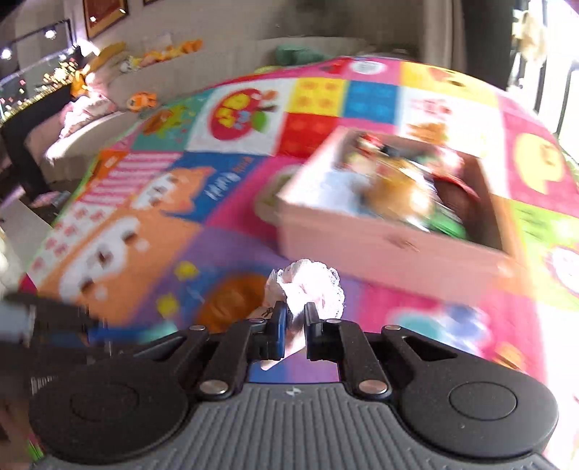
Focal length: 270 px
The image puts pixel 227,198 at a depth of 13.9 in.
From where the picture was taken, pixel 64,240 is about 13.1 in away.
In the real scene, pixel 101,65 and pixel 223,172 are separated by 79.3 in, point to point.
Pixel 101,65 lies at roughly 51.0 in from the camera.
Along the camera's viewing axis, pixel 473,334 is 7.3 in out.
